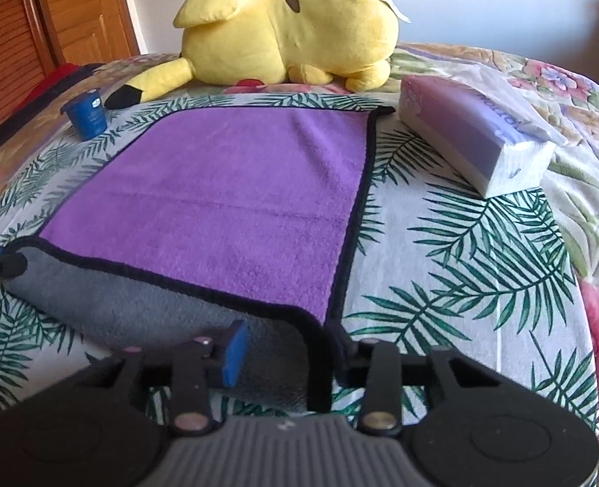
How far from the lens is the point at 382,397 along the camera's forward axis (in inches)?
2.48

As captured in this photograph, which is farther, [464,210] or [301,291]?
[464,210]

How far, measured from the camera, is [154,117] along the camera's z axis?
0.406m

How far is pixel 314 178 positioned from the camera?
0.841ft

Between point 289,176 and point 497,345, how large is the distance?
19.8cm

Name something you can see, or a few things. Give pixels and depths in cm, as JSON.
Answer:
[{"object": "tissue pack", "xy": [476, 128], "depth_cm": 21.9}]

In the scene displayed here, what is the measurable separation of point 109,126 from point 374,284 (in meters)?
0.458

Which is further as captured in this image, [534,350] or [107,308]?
[107,308]

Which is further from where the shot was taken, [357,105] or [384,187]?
[357,105]

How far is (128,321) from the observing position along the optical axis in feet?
0.533

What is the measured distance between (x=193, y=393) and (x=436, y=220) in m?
0.207

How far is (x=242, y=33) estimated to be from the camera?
432 mm

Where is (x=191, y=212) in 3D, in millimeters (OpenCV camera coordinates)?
(-83, -25, 240)

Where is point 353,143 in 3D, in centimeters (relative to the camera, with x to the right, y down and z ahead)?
(5.1, -9.5, 29.3)

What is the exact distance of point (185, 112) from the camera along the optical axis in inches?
15.34

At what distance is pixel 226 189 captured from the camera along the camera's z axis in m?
0.256

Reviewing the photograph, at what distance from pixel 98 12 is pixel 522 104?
73.03 inches

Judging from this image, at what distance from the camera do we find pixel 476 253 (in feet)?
0.650
